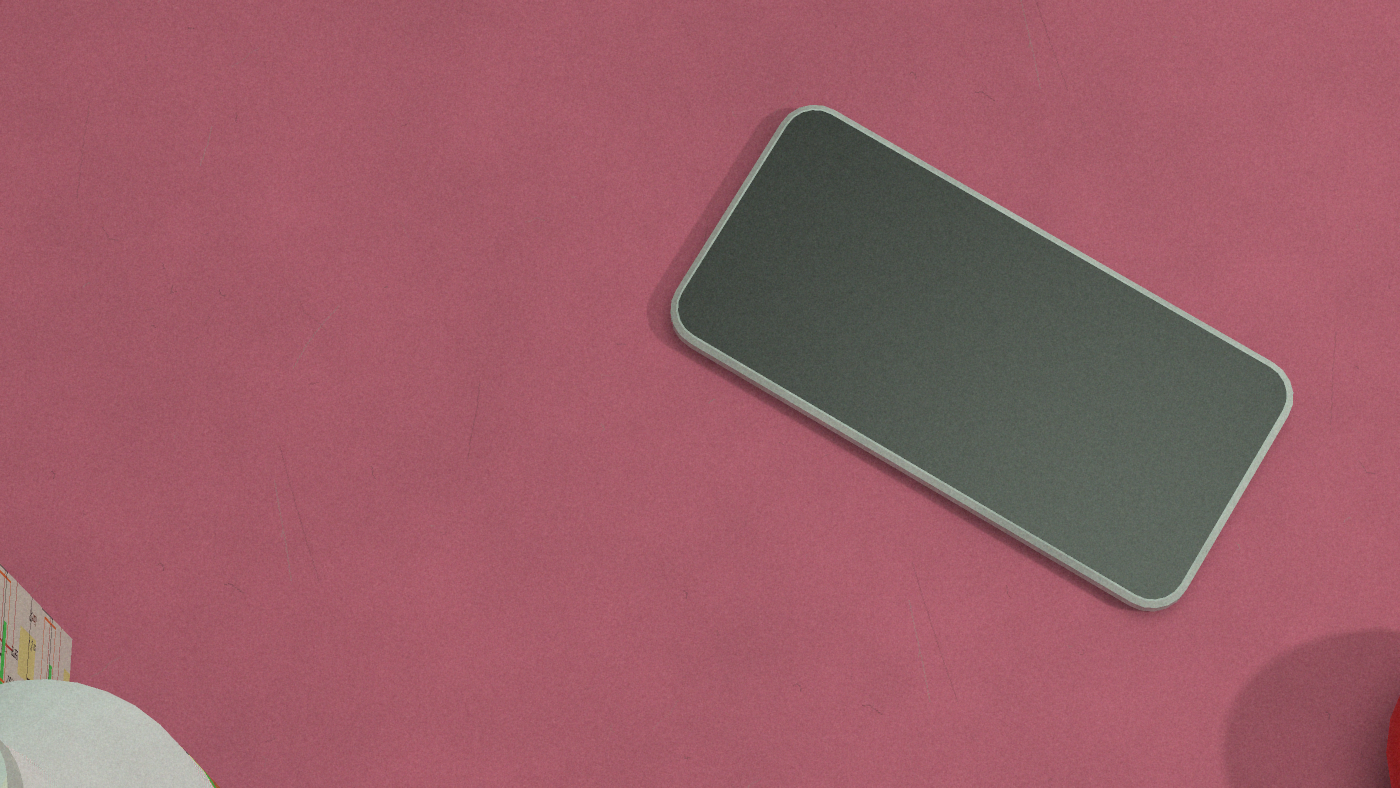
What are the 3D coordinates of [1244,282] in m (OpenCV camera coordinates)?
(0.144, -0.030, 1.023)

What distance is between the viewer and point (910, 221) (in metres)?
1.018

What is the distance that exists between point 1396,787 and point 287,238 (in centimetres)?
32.2

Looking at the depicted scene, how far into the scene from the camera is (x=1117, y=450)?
3.294 feet

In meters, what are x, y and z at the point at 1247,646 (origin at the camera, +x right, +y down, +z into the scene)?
(0.142, 0.065, 1.000)

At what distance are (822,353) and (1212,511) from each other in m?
0.109

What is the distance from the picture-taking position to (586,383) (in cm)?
101.7

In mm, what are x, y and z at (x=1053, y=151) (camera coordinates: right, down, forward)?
(94, -65, 1031)

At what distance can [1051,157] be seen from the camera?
1031 millimetres

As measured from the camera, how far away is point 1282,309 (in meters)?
1.021

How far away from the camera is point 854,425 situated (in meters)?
1.006

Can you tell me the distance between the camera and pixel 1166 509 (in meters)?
1.000

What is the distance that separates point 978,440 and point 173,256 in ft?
0.717

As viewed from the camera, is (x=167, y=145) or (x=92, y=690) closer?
(x=92, y=690)

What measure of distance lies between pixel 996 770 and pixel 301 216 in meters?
0.235

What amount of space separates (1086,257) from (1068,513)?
0.227 ft

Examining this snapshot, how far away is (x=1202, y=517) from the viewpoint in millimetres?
1000

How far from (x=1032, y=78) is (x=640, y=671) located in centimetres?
19.2

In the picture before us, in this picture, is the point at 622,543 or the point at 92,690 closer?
the point at 92,690

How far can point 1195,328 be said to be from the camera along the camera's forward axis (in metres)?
1.011
